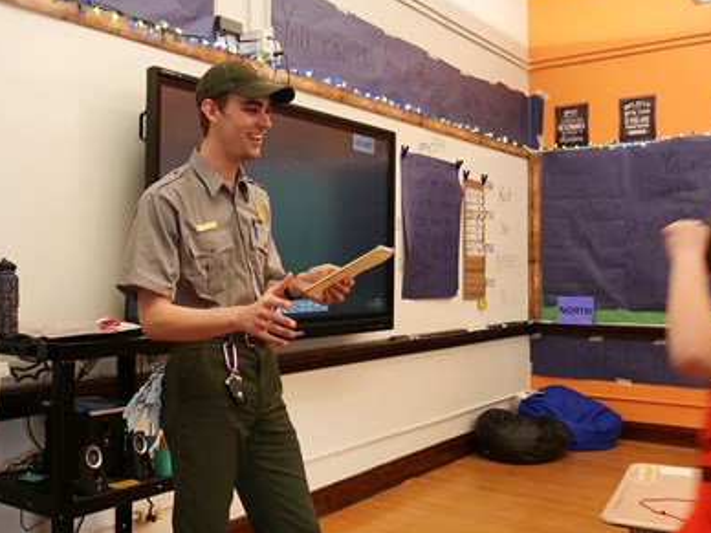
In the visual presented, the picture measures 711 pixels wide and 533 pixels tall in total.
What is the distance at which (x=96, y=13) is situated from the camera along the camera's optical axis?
104 inches

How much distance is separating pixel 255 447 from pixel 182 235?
21.4 inches

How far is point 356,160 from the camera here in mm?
3714

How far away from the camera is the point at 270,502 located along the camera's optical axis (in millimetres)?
1895

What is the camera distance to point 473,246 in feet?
16.7

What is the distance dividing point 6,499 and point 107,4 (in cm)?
165

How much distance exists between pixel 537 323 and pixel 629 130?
60.4 inches

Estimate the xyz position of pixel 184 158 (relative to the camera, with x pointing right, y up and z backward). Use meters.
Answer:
(-0.60, 0.38, -2.73)

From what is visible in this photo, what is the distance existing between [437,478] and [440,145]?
195cm

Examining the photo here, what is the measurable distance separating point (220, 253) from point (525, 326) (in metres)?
4.15

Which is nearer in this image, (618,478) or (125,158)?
(125,158)

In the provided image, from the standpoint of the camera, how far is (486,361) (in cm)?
529

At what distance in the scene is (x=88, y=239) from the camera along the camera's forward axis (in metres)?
2.63

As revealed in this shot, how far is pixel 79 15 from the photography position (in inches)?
102

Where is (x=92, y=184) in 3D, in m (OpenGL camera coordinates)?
(-0.89, 0.28, -2.65)

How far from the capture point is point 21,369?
2437mm

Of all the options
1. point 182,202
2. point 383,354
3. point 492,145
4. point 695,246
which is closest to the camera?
point 695,246

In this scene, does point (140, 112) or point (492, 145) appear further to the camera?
point (492, 145)

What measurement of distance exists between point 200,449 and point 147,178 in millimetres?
1131

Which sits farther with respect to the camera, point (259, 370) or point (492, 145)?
point (492, 145)

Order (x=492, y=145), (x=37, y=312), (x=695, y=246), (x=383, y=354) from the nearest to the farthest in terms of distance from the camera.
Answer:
(x=695, y=246) < (x=37, y=312) < (x=383, y=354) < (x=492, y=145)

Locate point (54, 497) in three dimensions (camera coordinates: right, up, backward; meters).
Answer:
(-0.81, -0.62, -2.11)

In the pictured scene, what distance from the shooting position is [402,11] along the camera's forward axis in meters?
4.36
